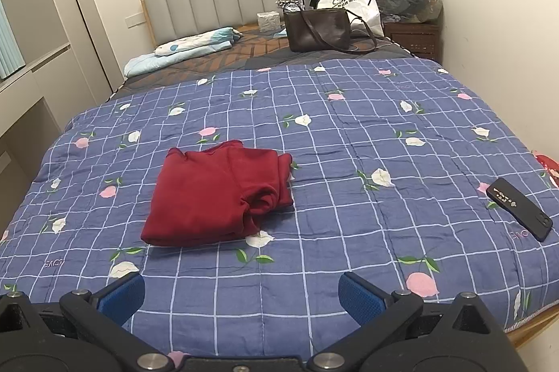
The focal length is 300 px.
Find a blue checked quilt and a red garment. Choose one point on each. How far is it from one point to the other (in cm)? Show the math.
Blue checked quilt: at (397, 151), depth ≈ 60.2 cm
Red garment: at (214, 195), depth ≈ 53.0 cm
Offset in the image plane ≈ 40.8 cm
Depth offset = 60.2 - 53.0 = 7.2 cm
Total distance = √(offset in the image plane² + depth offset²) = √(40.8² + 7.2²) = 41.4 cm
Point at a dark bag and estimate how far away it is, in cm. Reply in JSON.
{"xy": [312, 30], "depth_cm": 119.1}
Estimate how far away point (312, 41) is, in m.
1.22
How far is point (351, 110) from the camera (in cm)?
75.2
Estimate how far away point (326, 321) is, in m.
0.38
